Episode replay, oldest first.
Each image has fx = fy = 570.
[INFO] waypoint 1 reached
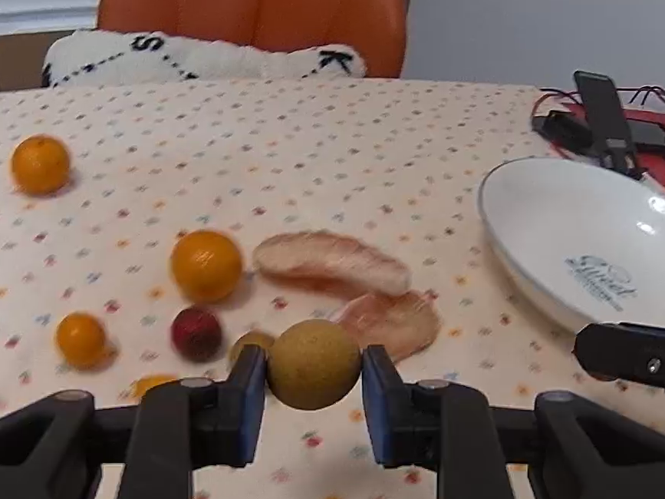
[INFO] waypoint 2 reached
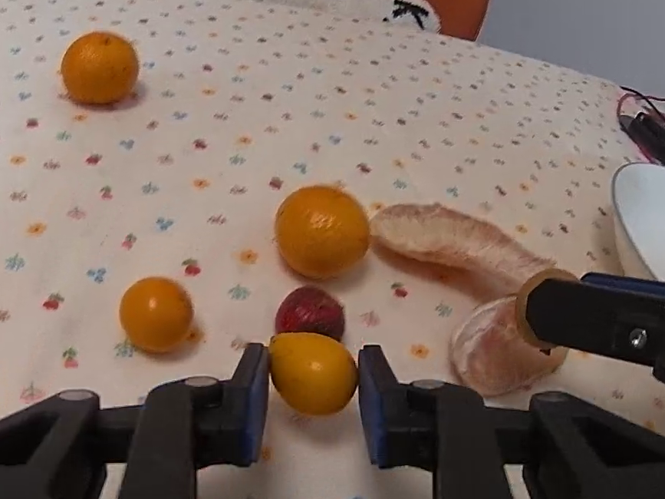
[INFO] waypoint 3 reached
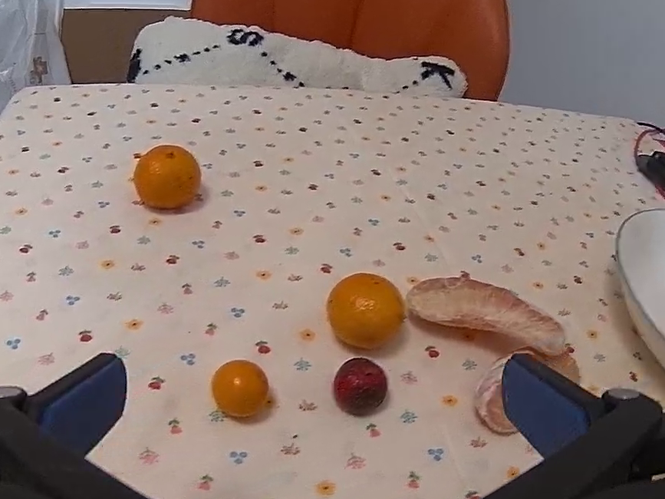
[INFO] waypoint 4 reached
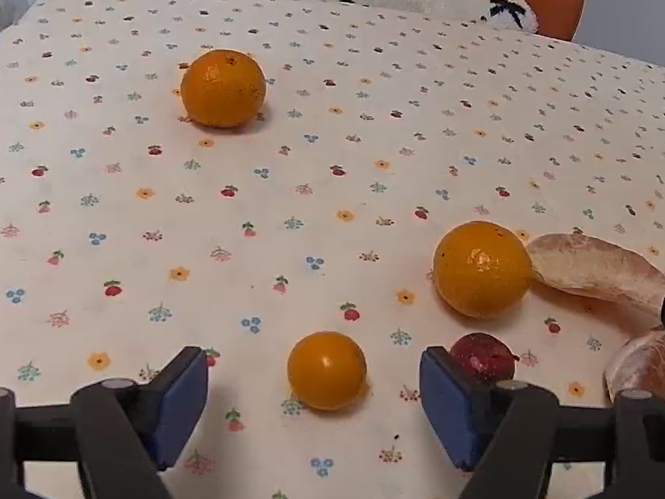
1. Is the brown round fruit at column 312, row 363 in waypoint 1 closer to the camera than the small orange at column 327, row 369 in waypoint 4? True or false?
true
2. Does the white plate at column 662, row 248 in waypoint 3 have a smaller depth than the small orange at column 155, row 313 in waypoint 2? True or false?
false
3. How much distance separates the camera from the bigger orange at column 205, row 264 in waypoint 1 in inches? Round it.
11
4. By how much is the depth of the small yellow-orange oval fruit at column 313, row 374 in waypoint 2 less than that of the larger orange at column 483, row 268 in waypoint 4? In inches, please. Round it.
2
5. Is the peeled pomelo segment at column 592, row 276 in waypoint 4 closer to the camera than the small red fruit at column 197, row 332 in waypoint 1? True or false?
true
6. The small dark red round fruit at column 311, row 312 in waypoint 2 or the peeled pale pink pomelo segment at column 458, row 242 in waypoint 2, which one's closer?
small dark red round fruit
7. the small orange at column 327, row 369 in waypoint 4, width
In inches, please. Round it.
1
